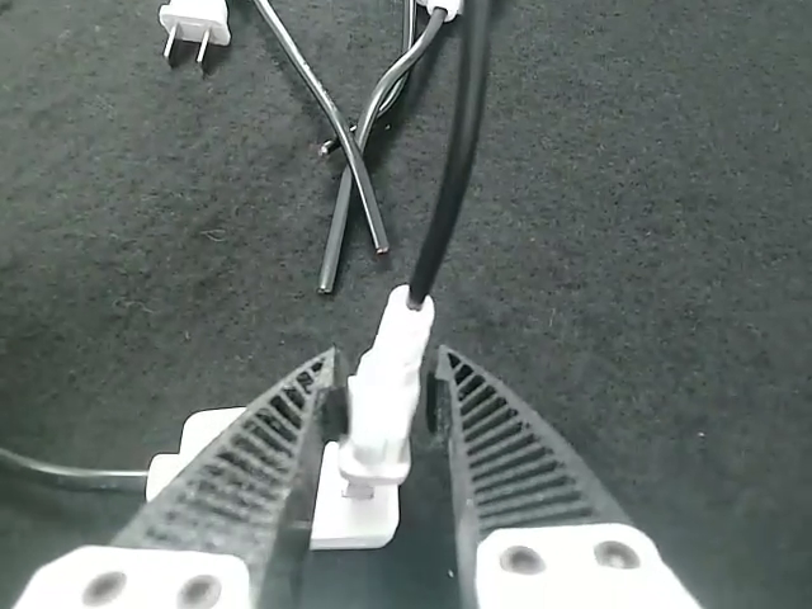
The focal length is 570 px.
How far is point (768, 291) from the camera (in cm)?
17.5
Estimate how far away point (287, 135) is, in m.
0.201
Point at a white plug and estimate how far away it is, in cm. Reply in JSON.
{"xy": [187, 19], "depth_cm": 21.4}
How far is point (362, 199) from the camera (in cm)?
17.9
